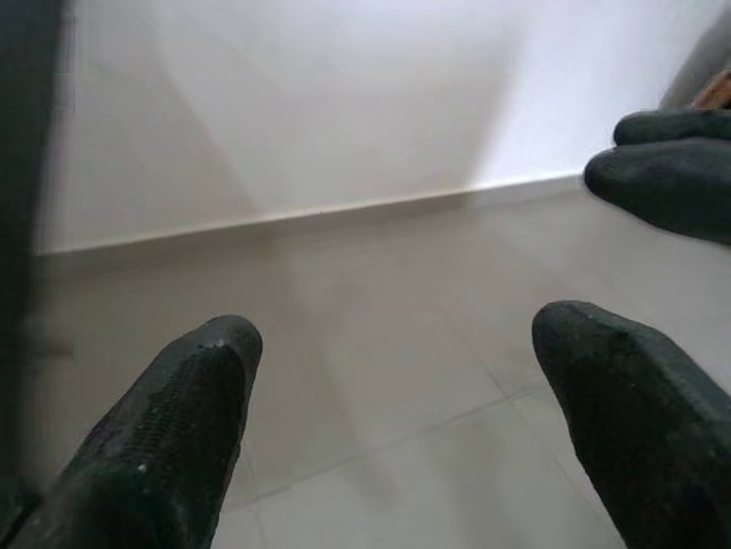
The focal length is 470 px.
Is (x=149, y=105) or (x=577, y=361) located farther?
(x=149, y=105)

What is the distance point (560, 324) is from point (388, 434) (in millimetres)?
886

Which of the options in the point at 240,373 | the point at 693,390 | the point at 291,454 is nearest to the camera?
the point at 693,390

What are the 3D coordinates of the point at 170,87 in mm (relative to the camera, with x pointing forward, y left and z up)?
(899, 384, 360)

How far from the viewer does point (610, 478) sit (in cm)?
7.8

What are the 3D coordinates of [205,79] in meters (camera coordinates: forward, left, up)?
(0.914, 0.323, 0.381)

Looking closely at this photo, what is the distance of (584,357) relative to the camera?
0.081m

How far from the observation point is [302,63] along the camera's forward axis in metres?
0.968

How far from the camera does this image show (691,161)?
158mm

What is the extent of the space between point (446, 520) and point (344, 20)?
38.78 inches

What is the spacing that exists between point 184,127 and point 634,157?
0.956 m

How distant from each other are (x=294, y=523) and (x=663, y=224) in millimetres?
826

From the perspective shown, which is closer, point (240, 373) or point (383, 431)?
point (240, 373)

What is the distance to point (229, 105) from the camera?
967mm

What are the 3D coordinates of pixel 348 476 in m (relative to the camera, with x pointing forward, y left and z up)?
(0.869, 0.038, -0.379)

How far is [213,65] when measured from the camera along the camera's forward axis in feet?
2.960

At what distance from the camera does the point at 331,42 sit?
962 millimetres

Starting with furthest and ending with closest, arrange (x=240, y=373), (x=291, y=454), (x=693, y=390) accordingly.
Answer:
(x=291, y=454), (x=240, y=373), (x=693, y=390)

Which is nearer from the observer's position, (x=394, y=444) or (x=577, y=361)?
(x=577, y=361)

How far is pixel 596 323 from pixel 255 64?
0.987m

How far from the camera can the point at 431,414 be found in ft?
3.161

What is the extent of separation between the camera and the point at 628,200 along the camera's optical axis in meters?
0.175

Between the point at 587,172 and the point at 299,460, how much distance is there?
0.823m
